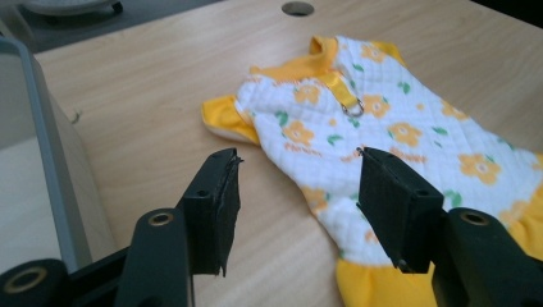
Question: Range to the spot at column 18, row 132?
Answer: 23.8 centimeters.

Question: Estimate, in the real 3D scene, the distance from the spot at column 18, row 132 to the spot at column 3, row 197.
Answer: 5.9 centimeters.

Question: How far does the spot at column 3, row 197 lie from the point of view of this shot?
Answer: 21.3 centimeters.

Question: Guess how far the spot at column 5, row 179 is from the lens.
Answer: 22.3 centimeters.

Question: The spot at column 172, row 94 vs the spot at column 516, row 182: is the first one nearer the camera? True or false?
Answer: False.

